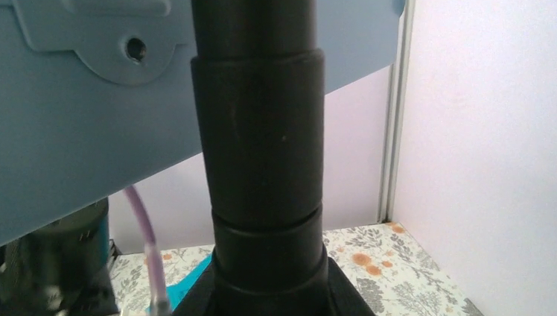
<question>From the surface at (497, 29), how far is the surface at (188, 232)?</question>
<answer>approx. 76.0 centimetres</answer>
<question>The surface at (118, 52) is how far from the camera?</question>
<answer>approx. 7.0 centimetres</answer>
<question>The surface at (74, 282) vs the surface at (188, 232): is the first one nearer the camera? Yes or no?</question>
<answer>yes</answer>
